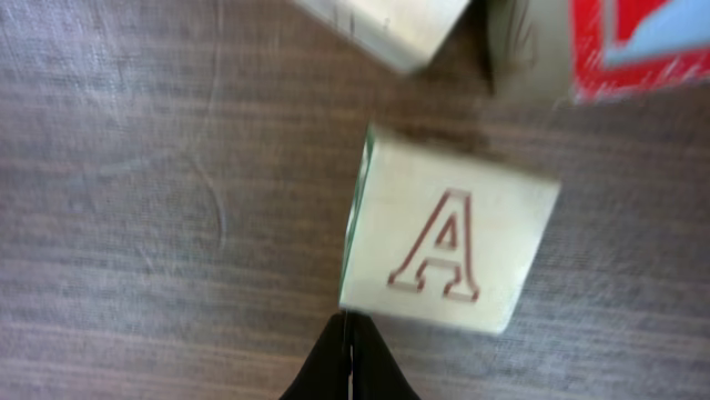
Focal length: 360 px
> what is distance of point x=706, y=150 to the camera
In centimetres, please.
8.3
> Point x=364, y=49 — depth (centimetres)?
7.8
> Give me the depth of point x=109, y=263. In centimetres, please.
9.3
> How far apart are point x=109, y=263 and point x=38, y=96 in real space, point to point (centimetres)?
4.3
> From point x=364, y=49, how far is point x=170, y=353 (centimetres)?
9.6
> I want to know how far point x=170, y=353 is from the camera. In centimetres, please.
10.1
